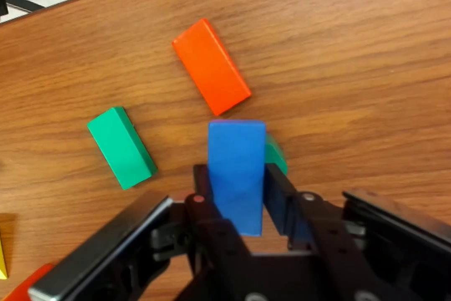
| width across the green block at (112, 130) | 3.1 cm |
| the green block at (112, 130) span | 6.0 cm |
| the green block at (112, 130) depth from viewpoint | 23.4 cm |
